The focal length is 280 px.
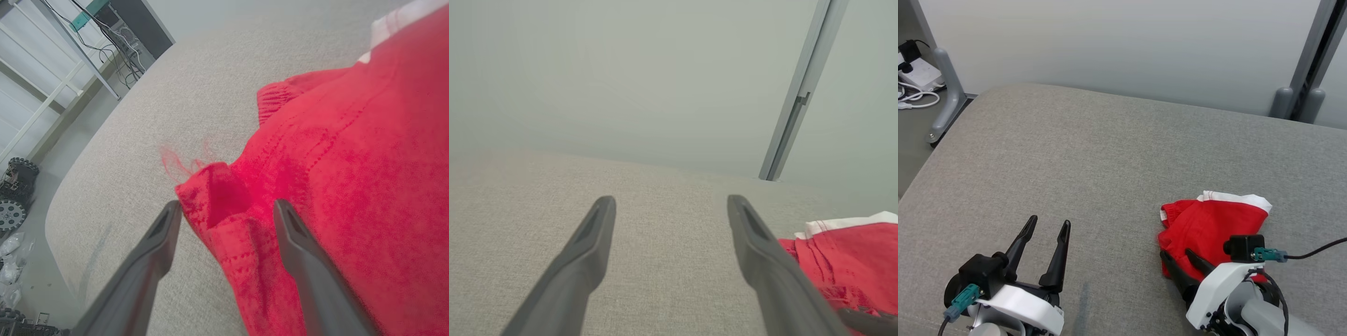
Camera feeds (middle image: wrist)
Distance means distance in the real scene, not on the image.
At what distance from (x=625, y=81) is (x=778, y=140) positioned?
1.449 ft

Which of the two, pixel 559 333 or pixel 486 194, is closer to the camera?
pixel 559 333

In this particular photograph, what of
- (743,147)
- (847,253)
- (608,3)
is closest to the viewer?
(847,253)

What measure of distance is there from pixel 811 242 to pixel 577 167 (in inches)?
13.21

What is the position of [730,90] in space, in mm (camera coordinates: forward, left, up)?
(718, -144, 195)

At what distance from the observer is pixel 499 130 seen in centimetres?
71.2

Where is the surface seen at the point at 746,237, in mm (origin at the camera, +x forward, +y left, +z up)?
(81, -21, -21)

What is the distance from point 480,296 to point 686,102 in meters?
0.607

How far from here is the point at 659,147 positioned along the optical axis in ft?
2.502

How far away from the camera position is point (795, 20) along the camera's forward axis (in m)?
0.665

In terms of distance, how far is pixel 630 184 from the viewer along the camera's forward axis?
0.400 metres

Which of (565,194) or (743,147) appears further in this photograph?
(743,147)

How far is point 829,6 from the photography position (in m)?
0.668

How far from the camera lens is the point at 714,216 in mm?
351

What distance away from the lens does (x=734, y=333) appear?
8.22 inches

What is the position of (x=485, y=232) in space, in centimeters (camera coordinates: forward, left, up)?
(27.0, 18.5, -6.3)

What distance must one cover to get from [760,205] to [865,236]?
0.151 m

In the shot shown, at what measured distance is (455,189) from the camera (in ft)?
1.086

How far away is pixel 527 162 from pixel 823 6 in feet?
2.360

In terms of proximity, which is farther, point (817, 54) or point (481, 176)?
point (817, 54)

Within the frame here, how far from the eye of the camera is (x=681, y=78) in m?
0.698

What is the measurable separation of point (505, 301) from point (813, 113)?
0.794 metres

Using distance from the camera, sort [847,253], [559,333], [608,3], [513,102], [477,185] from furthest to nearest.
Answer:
[513,102] → [608,3] → [477,185] → [847,253] → [559,333]
